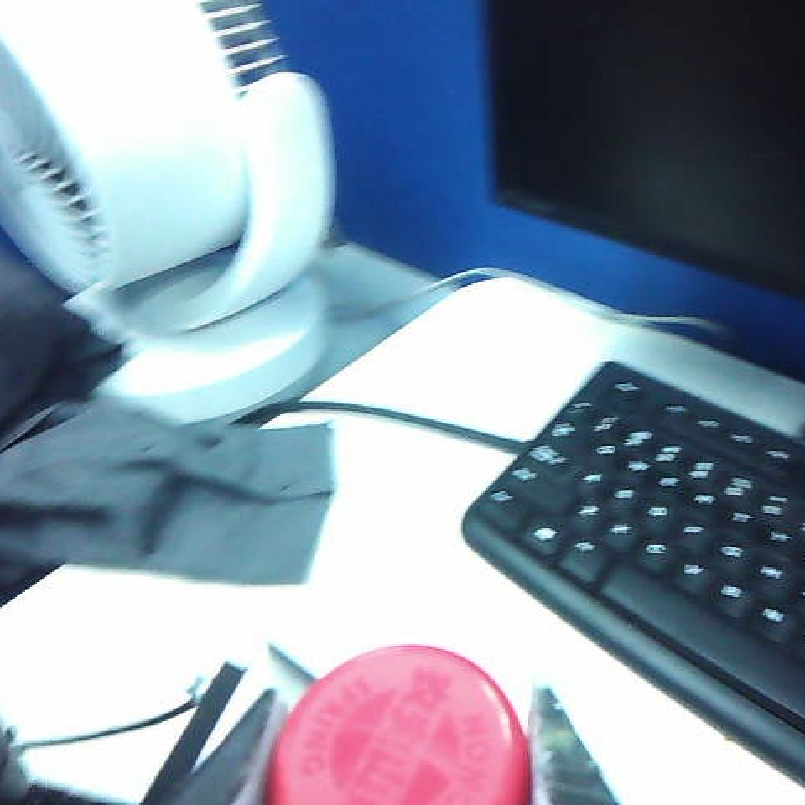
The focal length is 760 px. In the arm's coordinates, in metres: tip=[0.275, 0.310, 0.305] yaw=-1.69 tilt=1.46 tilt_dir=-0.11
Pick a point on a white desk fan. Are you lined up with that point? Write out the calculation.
White desk fan: at (133, 185)
Spot straight below the gripper: (406, 697)
Offset right in the image ≈ -0.191 m
Offset up in the image ≈ 0.345 m
Image right, in the arm's axes = (cos(yaw), sin(yaw)) = (cos(-1.69), sin(-1.69)) = (-0.119, -0.993)
Image up, in the arm's axes = (-sin(yaw), cos(yaw)) = (0.993, -0.119)
Move = offset right * image right + offset up * image up = -0.191 * (-0.119, -0.993) + 0.345 * (0.993, -0.119) = (0.365, 0.149) m
New position = tip + move = (0.275, 0.310) + (0.365, 0.149) = (0.640, 0.459) m
Distance to move = sqrt(0.365^2 + 0.149^2) = 0.394 m
Lined up (within 0.02 m)? 0.394 >= 0.02, so no
